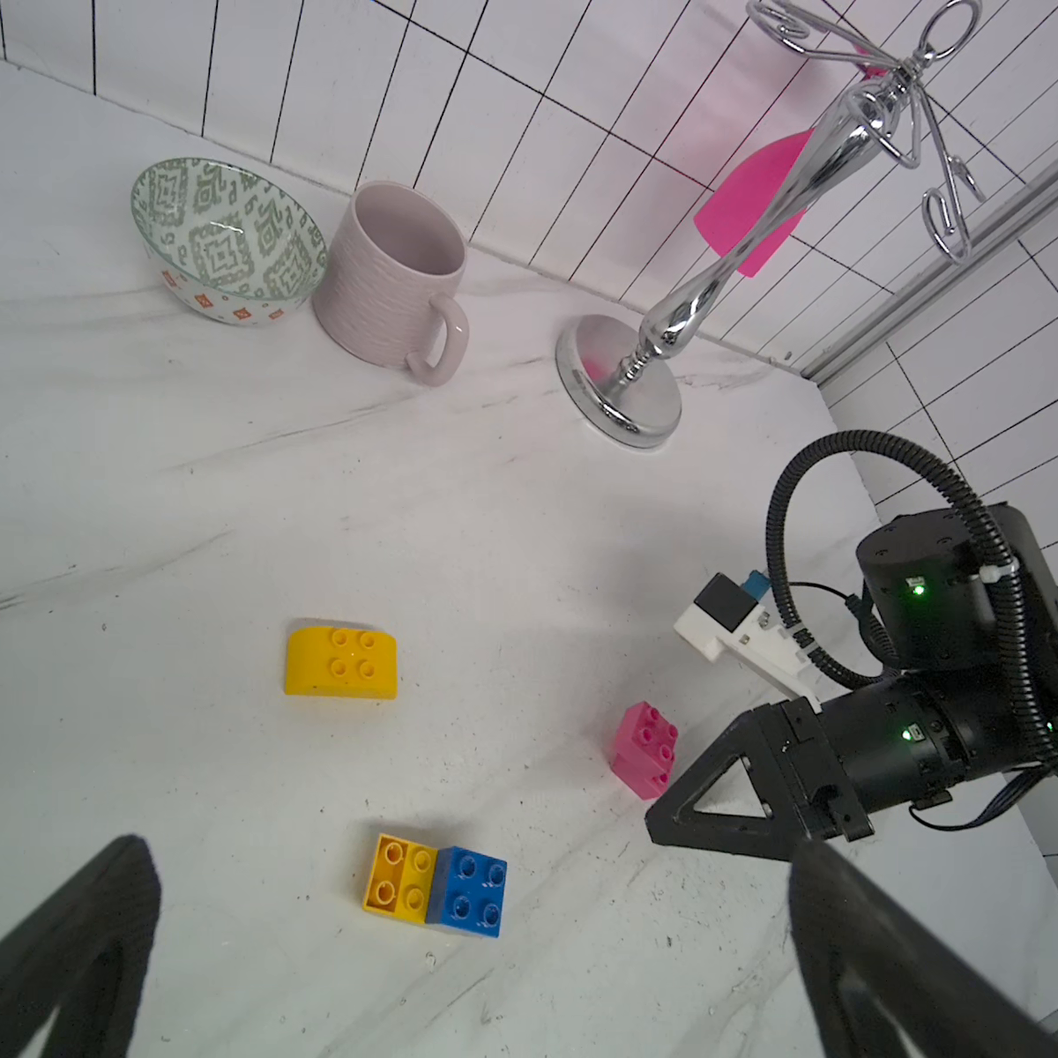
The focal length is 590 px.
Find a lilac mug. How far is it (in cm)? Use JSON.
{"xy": [385, 302], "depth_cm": 41.6}
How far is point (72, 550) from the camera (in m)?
0.299
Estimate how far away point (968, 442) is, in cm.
73.7
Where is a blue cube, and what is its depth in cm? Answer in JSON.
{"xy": [467, 890], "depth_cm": 29.3}
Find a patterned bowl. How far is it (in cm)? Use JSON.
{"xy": [232, 236], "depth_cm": 41.2}
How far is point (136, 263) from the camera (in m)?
0.391
